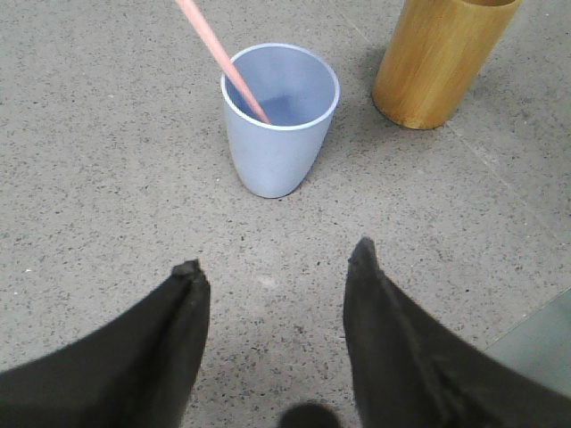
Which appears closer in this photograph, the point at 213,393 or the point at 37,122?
the point at 213,393

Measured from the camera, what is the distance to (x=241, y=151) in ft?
1.00

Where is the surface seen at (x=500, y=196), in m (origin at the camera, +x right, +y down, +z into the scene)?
(0.188, 0.002, 0.388)

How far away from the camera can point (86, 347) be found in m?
0.07

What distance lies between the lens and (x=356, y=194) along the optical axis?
375 millimetres

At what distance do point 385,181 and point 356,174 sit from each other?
0.03m

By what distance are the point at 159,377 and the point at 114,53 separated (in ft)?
1.38

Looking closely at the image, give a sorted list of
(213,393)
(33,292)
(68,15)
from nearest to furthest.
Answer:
(213,393) → (33,292) → (68,15)

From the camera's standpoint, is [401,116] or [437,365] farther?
[401,116]

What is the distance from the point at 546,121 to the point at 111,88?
1.404 feet

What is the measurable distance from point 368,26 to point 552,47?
21.6 cm

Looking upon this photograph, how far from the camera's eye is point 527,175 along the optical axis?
0.40 m

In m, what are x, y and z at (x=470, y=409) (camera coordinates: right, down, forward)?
(0.027, 0.031, 0.064)

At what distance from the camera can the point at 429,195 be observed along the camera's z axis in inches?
15.02

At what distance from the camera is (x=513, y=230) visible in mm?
371

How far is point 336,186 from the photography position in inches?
14.84

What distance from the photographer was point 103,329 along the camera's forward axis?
0.265 feet

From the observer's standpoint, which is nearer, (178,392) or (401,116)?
(178,392)

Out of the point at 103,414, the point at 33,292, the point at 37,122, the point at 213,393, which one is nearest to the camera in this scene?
the point at 103,414

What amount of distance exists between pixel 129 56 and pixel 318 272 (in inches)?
11.25

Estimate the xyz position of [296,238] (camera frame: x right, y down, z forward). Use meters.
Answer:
(0.008, 0.035, 0.347)

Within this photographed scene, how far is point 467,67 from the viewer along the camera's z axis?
358 mm
